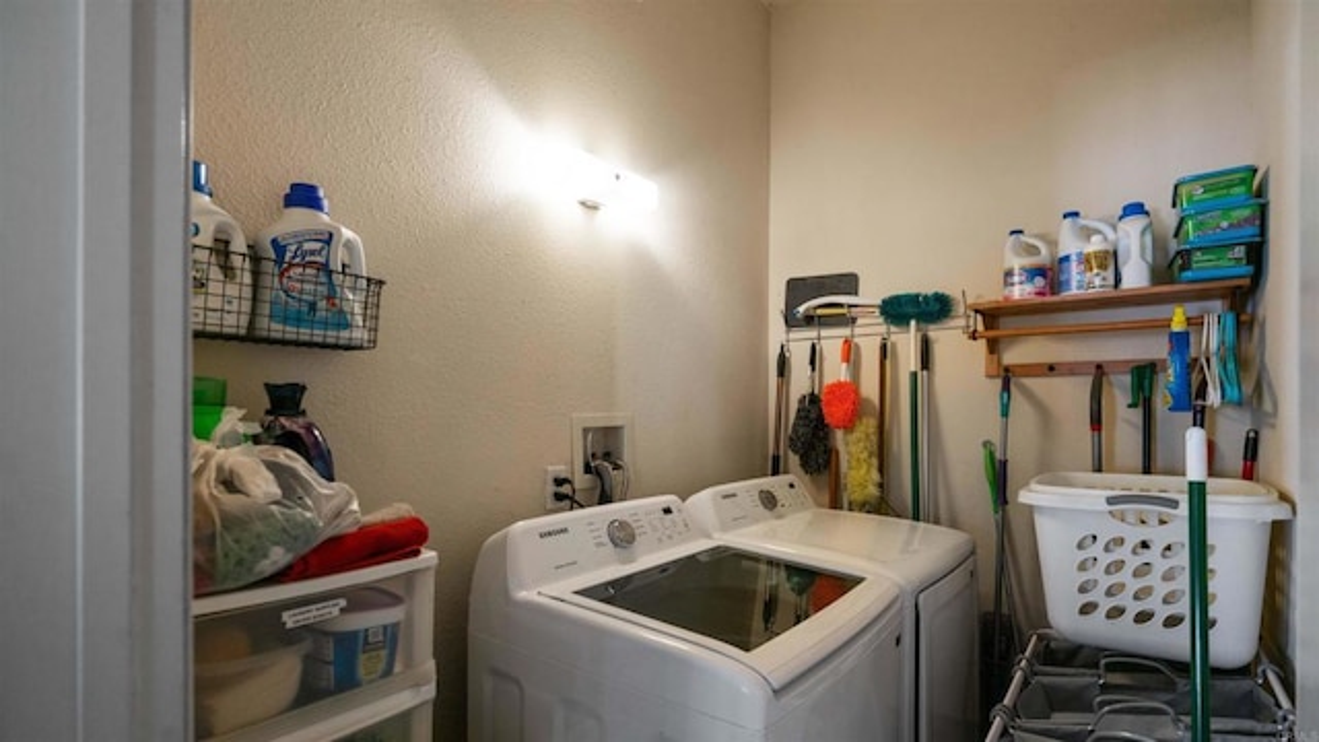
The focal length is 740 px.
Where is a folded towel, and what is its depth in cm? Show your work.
Location: (361, 549)
Edge pixels: (275, 576), (427, 528)
Apparent size = √((427 - 275)² + (576 - 528)²) = 159 px
Physical size ≈ 25.5 cm
Depth = focal length · physical size / apparent size = 740 · 25.5 / 159 = 118.7 cm
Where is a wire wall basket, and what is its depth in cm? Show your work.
Location: (281, 301)
Edge pixels: (192, 287), (378, 318)
Apparent size = √((378 - 192)² + (318 - 287)²) = 189 px
Physical size ≈ 33.5 cm
Depth = focal length · physical size / apparent size = 740 · 33.5 / 189 = 131.2 cm
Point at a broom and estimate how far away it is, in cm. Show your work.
Location: (911, 318)
Edge pixels: (916, 293), (916, 520)
Apparent size = 520 - 293 = 227 px
Physical size ≈ 75.2 cm
Depth = focal length · physical size / apparent size = 740 · 75.2 / 227 = 245.1 cm
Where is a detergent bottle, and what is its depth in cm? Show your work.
Location: (217, 262)
Edge pixels: (200, 161), (229, 334)
Apparent size = √((229 - 200)² + (334 - 161)²) = 175 px
Physical size ≈ 29.5 cm
Depth = focal length · physical size / apparent size = 740 · 29.5 / 175 = 124.7 cm
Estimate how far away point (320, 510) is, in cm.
112.7
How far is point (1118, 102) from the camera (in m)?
2.162
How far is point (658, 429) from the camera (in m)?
2.310
